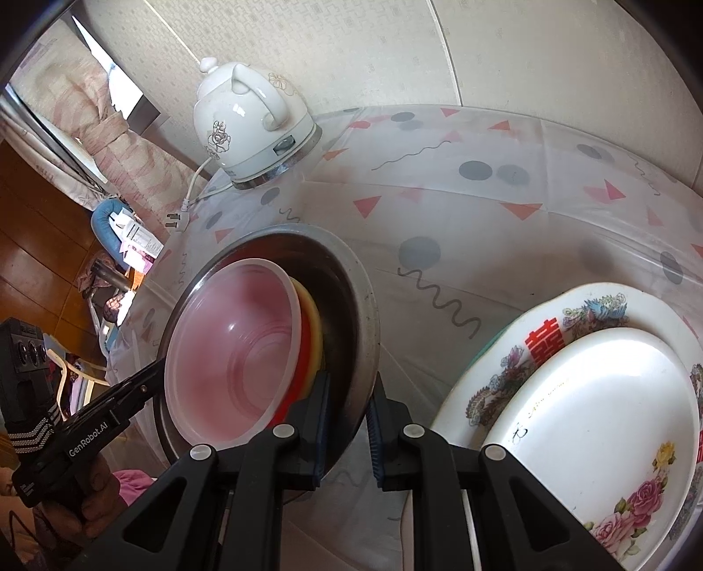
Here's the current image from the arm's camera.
<question>Say which is nearer to the lens: the surface at column 527, row 274 or the surface at column 266, row 118. Answer in a sentence.</question>
<answer>The closer one is the surface at column 527, row 274.</answer>
<question>The surface at column 415, row 164: how much farther than the surface at column 546, row 440? Tell me briefly.</question>
<answer>13.3 cm farther.</answer>
<question>Can you tell me whether the surface at column 360, row 453 or the surface at column 534, row 417 is closer to the camera? Tell me briefly.</question>
<answer>Closer: the surface at column 534, row 417</answer>
